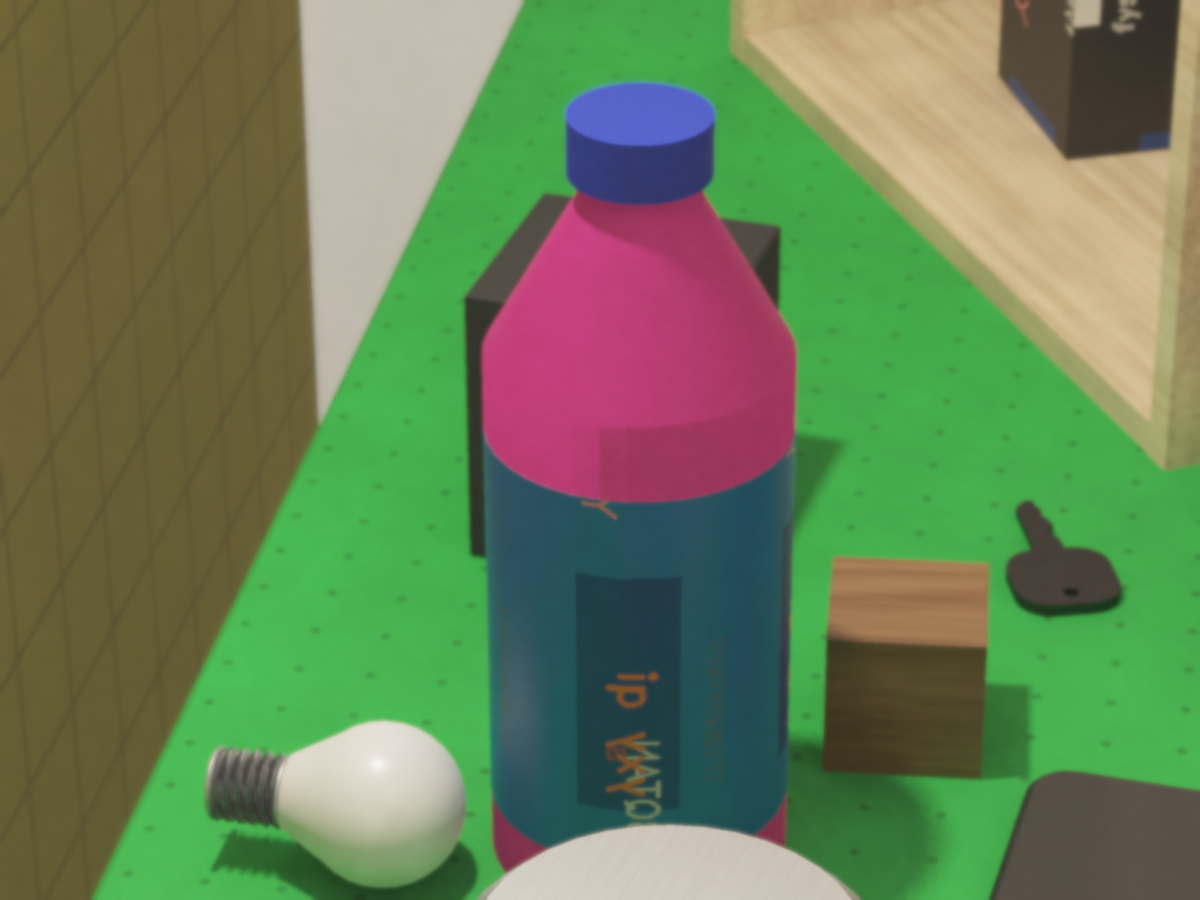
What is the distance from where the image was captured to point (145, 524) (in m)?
1.25

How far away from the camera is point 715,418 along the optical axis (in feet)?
2.61

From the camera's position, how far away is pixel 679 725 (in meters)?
0.83

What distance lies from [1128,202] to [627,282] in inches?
14.77

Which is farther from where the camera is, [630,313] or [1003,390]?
[1003,390]

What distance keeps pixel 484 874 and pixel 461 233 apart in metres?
0.31

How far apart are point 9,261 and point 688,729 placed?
336 mm

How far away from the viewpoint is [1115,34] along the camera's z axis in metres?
1.14

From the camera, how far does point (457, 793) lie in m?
0.85

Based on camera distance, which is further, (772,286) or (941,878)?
(772,286)

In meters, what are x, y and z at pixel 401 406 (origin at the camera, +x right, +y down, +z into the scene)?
(-0.053, -0.012, 1.053)

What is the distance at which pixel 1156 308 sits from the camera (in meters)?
1.08

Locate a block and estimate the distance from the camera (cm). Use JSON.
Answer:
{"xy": [906, 667], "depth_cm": 88.8}

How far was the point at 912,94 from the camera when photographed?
1.20 m

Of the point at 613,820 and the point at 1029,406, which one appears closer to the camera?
the point at 613,820

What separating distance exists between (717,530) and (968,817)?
0.12m

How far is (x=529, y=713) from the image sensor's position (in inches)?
33.02

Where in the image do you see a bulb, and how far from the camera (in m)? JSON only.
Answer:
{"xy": [350, 800], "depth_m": 0.845}

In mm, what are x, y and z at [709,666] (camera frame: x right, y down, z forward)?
(23, 45, 825)
